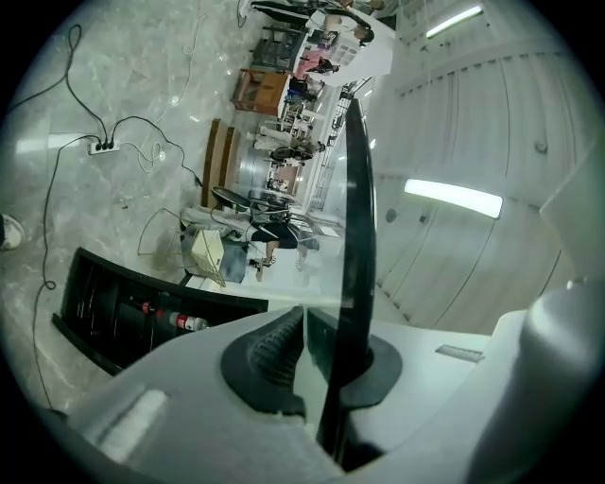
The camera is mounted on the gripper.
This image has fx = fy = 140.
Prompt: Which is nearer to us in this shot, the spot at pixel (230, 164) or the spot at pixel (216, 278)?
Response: the spot at pixel (216, 278)

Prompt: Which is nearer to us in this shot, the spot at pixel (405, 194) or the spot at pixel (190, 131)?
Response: the spot at pixel (190, 131)

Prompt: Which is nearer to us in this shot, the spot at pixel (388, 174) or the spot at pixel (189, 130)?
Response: the spot at pixel (189, 130)

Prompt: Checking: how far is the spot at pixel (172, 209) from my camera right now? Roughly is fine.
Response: 1120 millimeters

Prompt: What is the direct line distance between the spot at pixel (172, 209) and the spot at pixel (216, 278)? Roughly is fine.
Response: 852 millimeters

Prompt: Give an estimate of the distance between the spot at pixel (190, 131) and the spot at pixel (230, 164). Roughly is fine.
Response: 844 millimeters

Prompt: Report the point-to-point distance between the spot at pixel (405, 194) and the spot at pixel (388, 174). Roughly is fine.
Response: 594 millimeters

